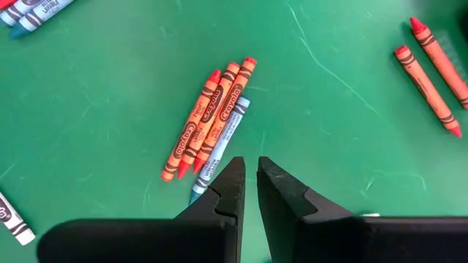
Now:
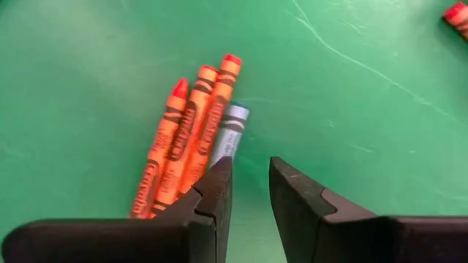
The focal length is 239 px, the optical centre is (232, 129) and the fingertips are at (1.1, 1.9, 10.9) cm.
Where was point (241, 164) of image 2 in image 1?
[246, 129]
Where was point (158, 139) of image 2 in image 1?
[198, 108]
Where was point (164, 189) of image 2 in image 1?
[195, 140]
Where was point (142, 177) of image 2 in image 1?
[185, 132]
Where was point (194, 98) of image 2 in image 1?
[222, 83]
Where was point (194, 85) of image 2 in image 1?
[223, 74]
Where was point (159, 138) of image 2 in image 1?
[199, 108]
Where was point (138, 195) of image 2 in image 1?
[181, 143]
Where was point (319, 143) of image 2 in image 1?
[297, 124]
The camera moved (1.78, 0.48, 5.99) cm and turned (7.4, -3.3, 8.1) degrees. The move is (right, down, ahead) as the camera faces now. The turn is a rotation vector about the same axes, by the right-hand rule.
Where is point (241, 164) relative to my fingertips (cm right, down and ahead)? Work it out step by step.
Match in image 1: (246, 129)
Lens distortion: small
Without the rotation = (246, 129) rotated by (-7.4, 3.3, -8.1) degrees = (262, 157)
Parallax in x = 262 - 241 = 21 px
Pixels from centre = 262 - 232 = 30 px
Depth = (focal length × move right - pixels from centre × move ahead) / parallax = (239 × 1.78 - 30 × 5.99) / 21 = (425.42 - 179.7) / 21 = 245.72 / 21 = 11.7 cm
Right of the camera = (x - centre x) × depth / focal length = (241 - 232) × 11.7 / 239 = 0.4 cm
Down from the camera = (y - centre y) × depth / focal length = (164 - 129) × 11.7 / 239 = 1.7 cm
Offset = (right, down, depth) - fingertips = (0.4, 1.7, 11.7) - (1.1, 1.9, 10.9) = (-0.7, -0.2, 0.8) cm
If I closed now, would that point be between the fingertips? maybe
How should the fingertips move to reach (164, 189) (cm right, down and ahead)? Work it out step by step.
Match in image 1: (195, 140)
Lens distortion: small
Without the rotation = (195, 140) rotated by (-7.4, 3.3, -8.1) degrees = (213, 175)
Parallax in x = 213 - 164 = 49 px
Pixels from centre = 213 - 232 = -19 px
Depth = (focal length × move right - pixels from centre × move ahead) / parallax = (239 × 1.78 - (-19) × 5.99) / 49 = (425.42 - (-113.81)) / 49 = 539.23 / 49 = 11.0 cm
Right of the camera = (x - centre x) × depth / focal length = (164 - 232) × 11.0 / 239 = -3.1 cm
Down from the camera = (y - centre y) × depth / focal length = (189 - 129) × 11.0 / 239 = 2.8 cm
Offset = (right, down, depth) - fingertips = (-3.1, 2.8, 11.0) - (1.1, 1.9, 10.9) = (-4.2, 0.9, 0.1) cm
If I closed now, would that point be between the fingertips? maybe
